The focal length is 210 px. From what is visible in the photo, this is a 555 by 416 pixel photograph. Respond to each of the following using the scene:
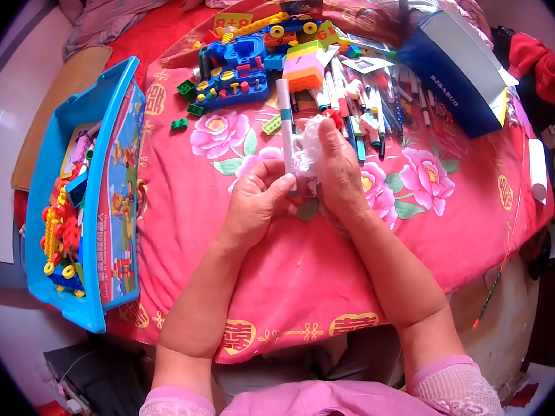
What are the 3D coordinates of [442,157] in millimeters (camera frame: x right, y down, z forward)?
(293, -87, 286)

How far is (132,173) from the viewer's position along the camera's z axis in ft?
0.955

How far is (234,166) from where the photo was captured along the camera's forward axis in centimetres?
30.5

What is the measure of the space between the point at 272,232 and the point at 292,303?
0.101 metres

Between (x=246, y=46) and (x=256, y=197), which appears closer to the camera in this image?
(x=256, y=197)

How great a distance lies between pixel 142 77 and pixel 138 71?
44 mm

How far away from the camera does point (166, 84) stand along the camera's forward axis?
1.107 feet

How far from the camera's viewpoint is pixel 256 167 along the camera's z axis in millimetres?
256

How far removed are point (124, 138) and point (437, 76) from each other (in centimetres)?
59.6

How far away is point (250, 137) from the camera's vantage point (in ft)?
1.031

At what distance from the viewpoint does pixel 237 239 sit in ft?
0.764

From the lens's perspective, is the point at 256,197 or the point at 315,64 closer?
the point at 256,197

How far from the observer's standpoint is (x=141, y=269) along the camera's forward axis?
0.295 meters

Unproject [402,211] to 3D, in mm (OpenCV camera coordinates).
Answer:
(183, 6, 273)

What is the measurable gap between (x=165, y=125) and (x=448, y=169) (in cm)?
51.7

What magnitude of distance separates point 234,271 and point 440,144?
40.3 centimetres

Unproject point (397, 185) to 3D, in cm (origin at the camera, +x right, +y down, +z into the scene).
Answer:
(18.2, -3.3, 28.6)

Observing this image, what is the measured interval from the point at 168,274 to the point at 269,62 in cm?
38.2

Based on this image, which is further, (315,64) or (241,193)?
(315,64)

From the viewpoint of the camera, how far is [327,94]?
0.309m

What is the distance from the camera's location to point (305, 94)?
0.334 m
